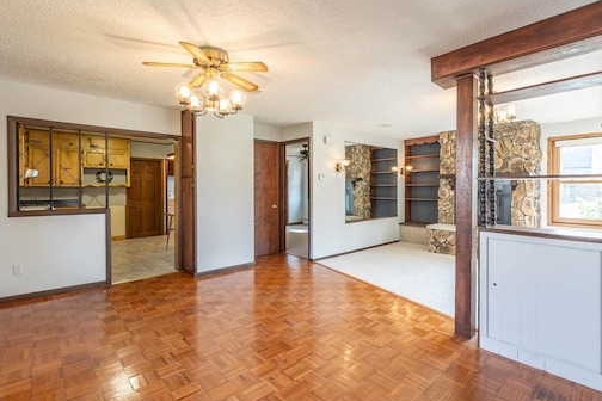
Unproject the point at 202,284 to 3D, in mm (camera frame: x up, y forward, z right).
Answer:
(-1110, 4140, -1288)

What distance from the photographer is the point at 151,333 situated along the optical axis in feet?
9.10

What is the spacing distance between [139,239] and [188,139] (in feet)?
14.0

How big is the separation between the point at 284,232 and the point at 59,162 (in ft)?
13.7

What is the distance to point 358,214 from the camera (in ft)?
24.1

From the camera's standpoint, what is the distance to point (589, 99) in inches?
150

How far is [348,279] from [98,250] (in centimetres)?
332

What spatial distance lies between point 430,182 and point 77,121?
6557mm

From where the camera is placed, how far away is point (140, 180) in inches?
306

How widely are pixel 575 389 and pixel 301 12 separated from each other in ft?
9.89

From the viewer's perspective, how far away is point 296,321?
116 inches

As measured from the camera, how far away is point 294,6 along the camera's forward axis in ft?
6.27

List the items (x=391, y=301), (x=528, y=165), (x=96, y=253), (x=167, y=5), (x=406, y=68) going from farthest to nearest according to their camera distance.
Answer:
(x=528, y=165), (x=96, y=253), (x=391, y=301), (x=406, y=68), (x=167, y=5)

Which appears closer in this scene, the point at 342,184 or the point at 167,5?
the point at 167,5

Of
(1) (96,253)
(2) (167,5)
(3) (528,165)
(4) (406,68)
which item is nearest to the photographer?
(2) (167,5)

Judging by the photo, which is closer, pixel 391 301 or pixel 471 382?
pixel 471 382

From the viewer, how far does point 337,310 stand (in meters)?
3.19

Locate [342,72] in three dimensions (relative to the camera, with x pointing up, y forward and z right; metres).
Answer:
(1.29, 3.01, 0.42)

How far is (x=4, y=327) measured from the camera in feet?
9.65

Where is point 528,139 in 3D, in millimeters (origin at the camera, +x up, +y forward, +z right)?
(1079, 5117, 3992)

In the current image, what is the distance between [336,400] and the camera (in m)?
1.86

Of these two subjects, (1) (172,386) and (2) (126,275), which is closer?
(1) (172,386)

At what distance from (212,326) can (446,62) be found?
3.16 metres
